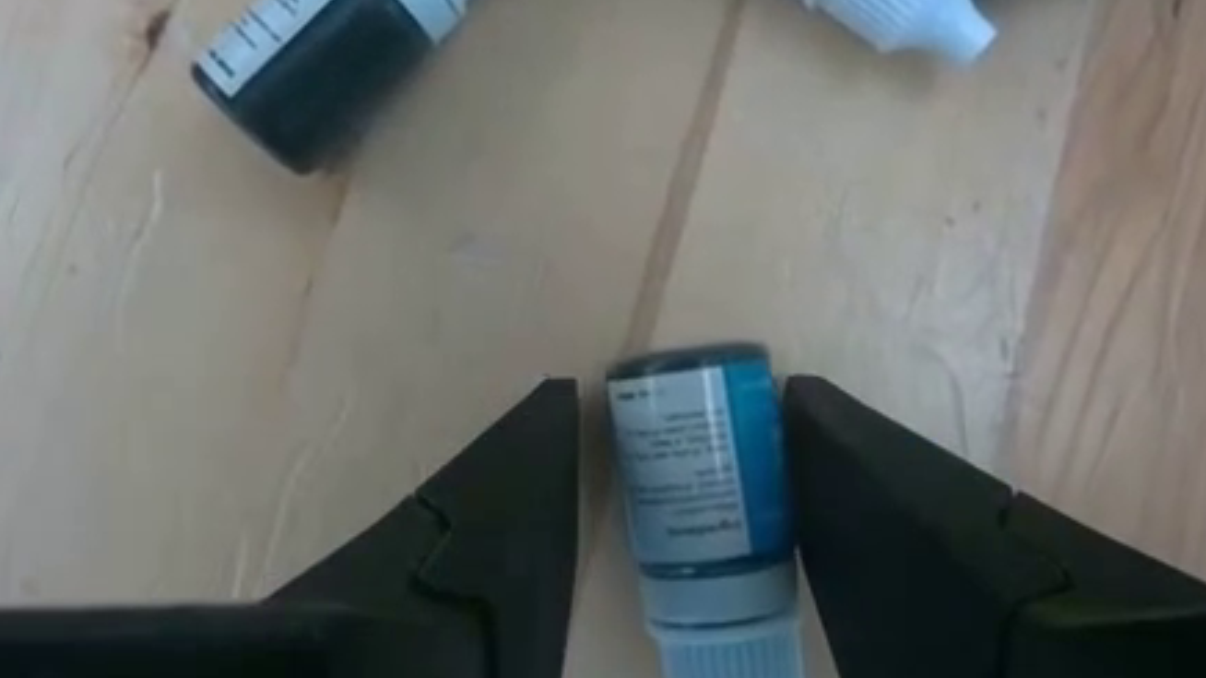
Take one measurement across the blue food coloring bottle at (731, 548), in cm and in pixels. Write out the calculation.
True size ≈ 1.7 cm
Opposite edges: (636, 563), (792, 540)
Size in the image = √((792 - 636)² + (563 - 540)²) = 158 px
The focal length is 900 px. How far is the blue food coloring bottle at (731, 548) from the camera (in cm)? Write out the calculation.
Distance from the camera = focal length · true size / size in the image = 900 · 1.7 / 158 = 9.7 cm
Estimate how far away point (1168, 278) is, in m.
0.111
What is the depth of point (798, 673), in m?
0.100
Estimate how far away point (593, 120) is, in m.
0.117
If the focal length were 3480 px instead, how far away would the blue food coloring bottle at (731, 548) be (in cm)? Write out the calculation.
Distance from the camera = focal length · true size / size in the image = 3480 · 1.7 / 158 = 37.4 cm
